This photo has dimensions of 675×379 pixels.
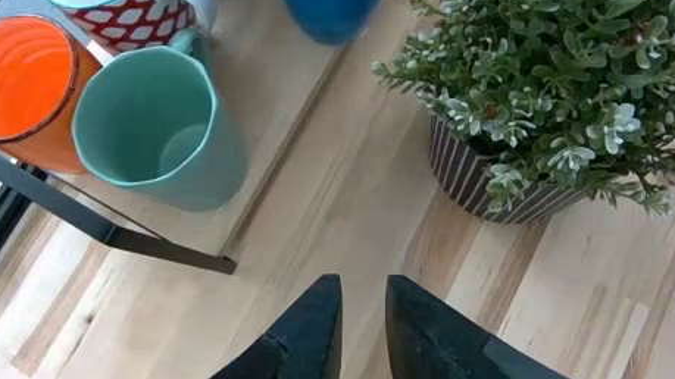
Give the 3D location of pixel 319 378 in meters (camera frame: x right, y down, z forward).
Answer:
(-0.002, 0.025, 0.060)

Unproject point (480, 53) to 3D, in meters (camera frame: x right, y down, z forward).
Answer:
(0.065, -0.061, 0.221)

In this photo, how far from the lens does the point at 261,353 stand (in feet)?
0.219

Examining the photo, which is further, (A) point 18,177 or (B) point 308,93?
(B) point 308,93

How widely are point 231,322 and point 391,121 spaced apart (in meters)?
0.214

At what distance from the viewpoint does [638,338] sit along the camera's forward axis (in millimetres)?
343

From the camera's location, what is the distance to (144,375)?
1.217 feet

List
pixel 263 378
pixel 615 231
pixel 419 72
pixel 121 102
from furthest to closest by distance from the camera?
pixel 615 231 > pixel 121 102 > pixel 419 72 > pixel 263 378

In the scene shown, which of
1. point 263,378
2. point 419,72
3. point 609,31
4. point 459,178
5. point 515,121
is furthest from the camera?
point 459,178

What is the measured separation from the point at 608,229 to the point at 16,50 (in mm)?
434

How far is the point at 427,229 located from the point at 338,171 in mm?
88

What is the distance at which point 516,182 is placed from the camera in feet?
0.806

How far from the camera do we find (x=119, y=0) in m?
0.293

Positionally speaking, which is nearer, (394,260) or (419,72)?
(419,72)

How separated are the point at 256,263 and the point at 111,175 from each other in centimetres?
14.7

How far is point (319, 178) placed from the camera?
0.404m

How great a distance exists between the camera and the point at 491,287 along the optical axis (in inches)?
14.33

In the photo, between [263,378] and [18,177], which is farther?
[18,177]

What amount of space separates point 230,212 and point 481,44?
0.216 m

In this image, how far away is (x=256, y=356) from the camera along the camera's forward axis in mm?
66

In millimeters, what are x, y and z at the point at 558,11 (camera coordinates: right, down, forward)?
(88, -71, 194)

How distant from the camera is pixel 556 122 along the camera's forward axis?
219mm

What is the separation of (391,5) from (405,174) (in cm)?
16.3
